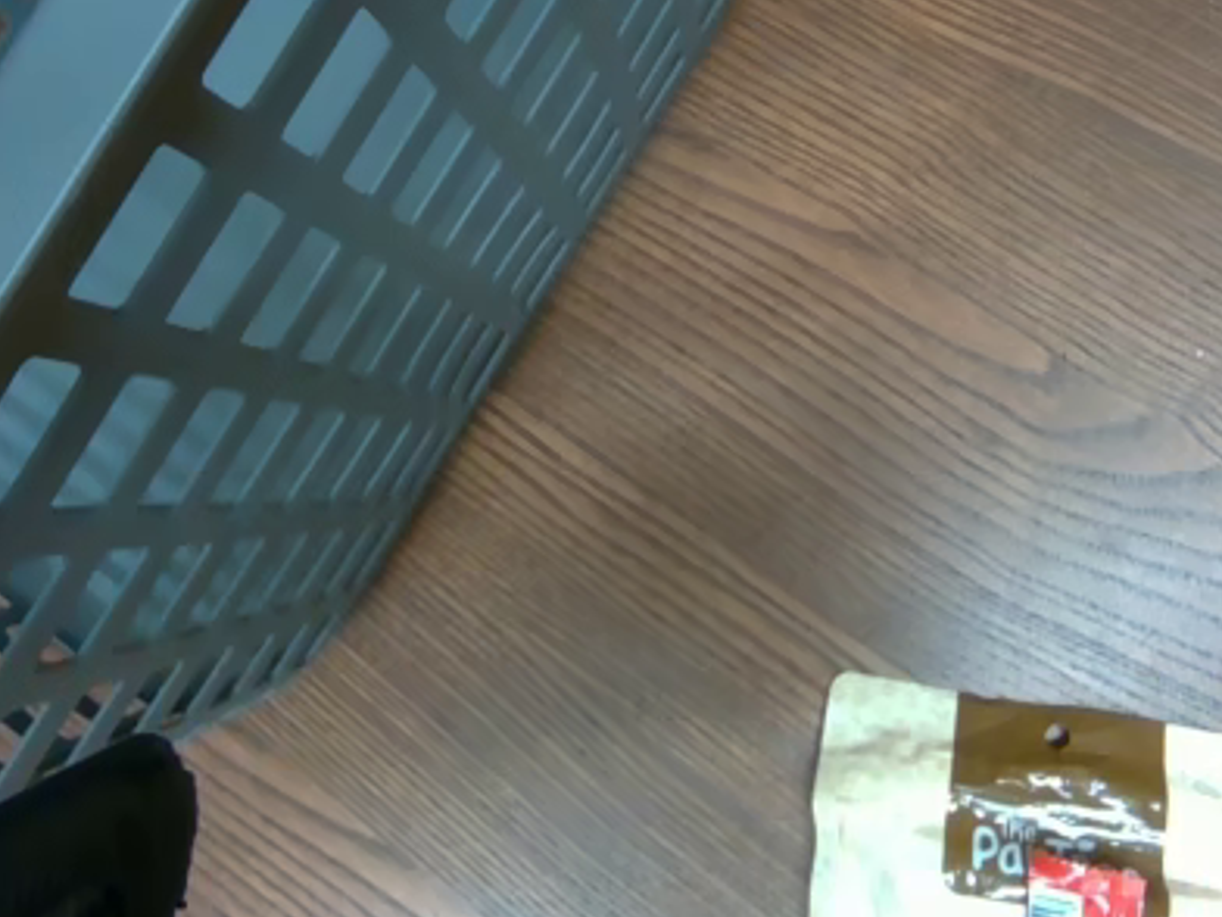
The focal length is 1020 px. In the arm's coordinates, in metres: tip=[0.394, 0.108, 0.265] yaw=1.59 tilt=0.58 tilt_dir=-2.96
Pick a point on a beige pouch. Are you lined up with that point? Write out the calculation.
Beige pouch: at (964, 778)
Going straight down, the gripper lands at: (795, 613)
Offset right in the picture ≈ 0.058 m
Offset up in the picture ≈ -0.053 m
Picture right, in the arm's axes = (cos(yaw), sin(yaw)) = (cos(1.59), sin(1.59)) = (-0.019, 1.000)
Picture up, in the arm's axes = (-sin(yaw), cos(yaw)) = (-1.000, -0.019)
Move = offset right × picture right + offset up × picture up = 0.058 × (-0.019, 1.000) + (-0.053) × (-1.000, -0.019) = (0.052, 0.059) m
New position = tip + move = (0.394, 0.108) + (0.052, 0.059) = (0.446, 0.167) m
Length of the move = √(0.052² + 0.059²) = 0.079 m
Lined up (within 0.02 m)? 0.079 ≥ 0.02, so no
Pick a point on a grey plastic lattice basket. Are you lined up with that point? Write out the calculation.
Grey plastic lattice basket: at (182, 135)
Going straight down, the gripper lands at: (795, 613)
Offset right in the picture ≈ -0.078 m
Offset up in the picture ≈ 0.081 m
Picture right, in the arm's axes = (cos(yaw), sin(yaw)) = (cos(1.59), sin(1.59)) = (-0.019, 1.000)
Picture up, in the arm's axes = (-sin(yaw), cos(yaw)) = (-1.000, -0.019)
Move = offset right × picture right + offset up × picture up = -0.078 × (-0.019, 1.000) + 0.081 × (-1.000, -0.019) = (-0.080, -0.080) m
New position = tip + move = (0.394, 0.108) + (-0.080, -0.080) = (0.314, 0.028) m
Length of the move = √((-0.080)² + (-0.080)²) = 0.113 m
Lined up (within 0.02 m)? 0.113 ≥ 0.02, so no
